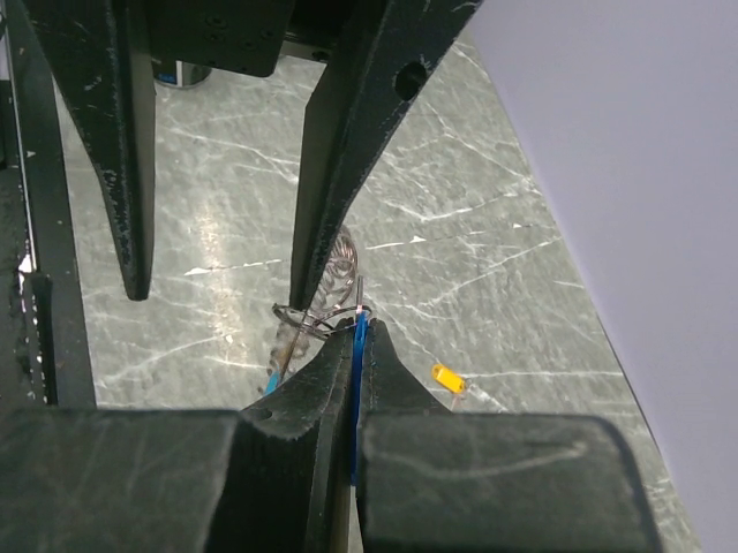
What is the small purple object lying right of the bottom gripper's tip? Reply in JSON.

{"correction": "The small object there is yellow-orange, not purple."}

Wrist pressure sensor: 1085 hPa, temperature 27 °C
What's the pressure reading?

1085 hPa

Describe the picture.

A black gripper at the bottom pinches a thin blue item with a metal tip near a coiled wire, with two spread black fingers above and a small yellow-orange object on a grey, white-veined surface.

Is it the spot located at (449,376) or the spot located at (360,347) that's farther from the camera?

Between the spot located at (360,347) and the spot located at (449,376), the one that lies farther from the camera is the spot located at (449,376).

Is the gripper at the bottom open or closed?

Closed, pinching something

